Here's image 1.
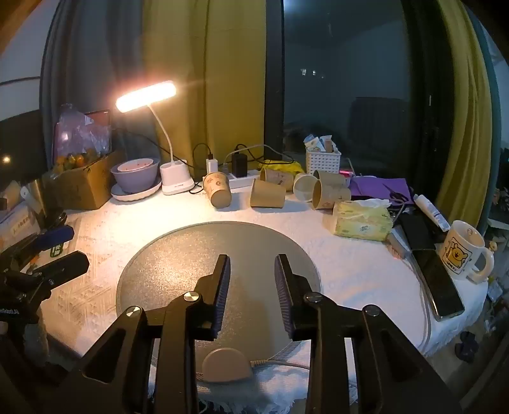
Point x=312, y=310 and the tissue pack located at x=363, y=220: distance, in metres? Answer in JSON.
{"estimate_m": 0.323}

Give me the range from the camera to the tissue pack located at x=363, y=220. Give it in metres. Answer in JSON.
{"estimate_m": 0.336}

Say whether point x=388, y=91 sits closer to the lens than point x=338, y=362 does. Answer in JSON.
{"estimate": false}

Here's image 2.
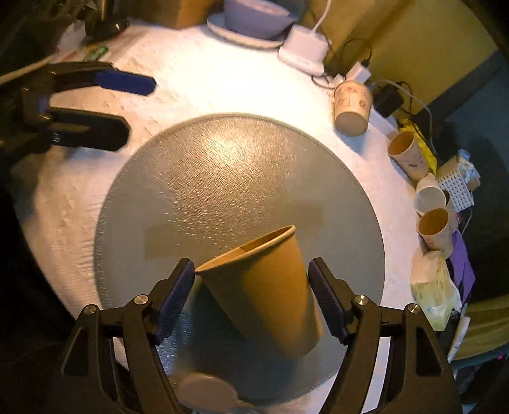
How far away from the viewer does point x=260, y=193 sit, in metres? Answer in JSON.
{"estimate_m": 0.188}

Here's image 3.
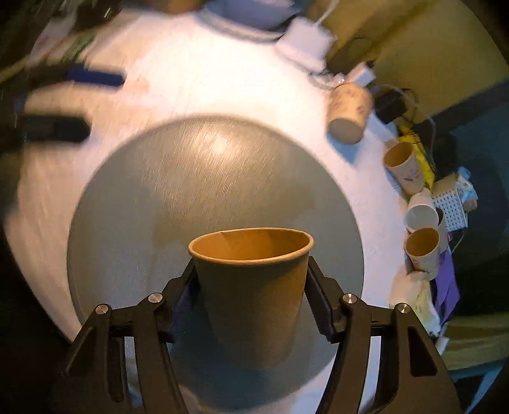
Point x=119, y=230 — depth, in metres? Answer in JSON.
{"estimate_m": 0.134}

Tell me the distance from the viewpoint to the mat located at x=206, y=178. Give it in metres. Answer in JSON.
{"estimate_m": 0.173}

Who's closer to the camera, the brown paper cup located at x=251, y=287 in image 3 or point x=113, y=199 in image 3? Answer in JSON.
{"estimate": "brown paper cup located at x=251, y=287 in image 3"}

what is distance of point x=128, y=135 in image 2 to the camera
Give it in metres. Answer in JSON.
{"estimate_m": 0.075}

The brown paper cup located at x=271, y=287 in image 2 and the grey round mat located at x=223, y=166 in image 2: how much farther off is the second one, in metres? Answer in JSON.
{"estimate_m": 0.088}

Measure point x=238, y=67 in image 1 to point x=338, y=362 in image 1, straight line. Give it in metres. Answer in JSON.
{"estimate_m": 0.616}

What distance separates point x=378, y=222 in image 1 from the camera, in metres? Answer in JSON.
{"estimate_m": 0.324}

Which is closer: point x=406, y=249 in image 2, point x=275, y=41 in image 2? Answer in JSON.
{"estimate": "point x=406, y=249 in image 2"}

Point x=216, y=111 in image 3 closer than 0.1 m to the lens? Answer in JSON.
{"estimate": false}

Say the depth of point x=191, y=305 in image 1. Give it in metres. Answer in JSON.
{"estimate_m": 0.073}

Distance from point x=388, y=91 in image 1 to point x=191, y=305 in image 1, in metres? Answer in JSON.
{"estimate_m": 1.057}

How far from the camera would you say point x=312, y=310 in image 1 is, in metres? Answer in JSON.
{"estimate_m": 0.073}

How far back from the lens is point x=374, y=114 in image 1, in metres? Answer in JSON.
{"estimate_m": 0.678}

